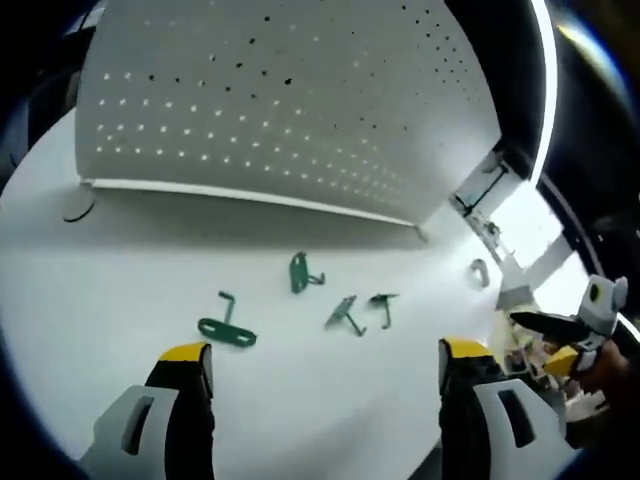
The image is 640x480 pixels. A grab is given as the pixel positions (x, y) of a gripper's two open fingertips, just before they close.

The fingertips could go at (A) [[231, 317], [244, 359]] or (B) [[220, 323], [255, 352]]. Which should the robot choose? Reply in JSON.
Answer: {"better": "A", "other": "finger_hits_object"}

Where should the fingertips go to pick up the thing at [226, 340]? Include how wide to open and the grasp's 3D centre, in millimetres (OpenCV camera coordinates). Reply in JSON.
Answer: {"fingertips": [[221, 354], [228, 318]], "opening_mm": 31, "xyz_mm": [-73, 68, 137]}

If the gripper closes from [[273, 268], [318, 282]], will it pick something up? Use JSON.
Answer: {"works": true}

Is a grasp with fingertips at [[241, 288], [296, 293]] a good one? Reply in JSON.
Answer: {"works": false, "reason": "finger_hits_object"}

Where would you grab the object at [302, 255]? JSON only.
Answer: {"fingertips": [[281, 273], [310, 277]]}

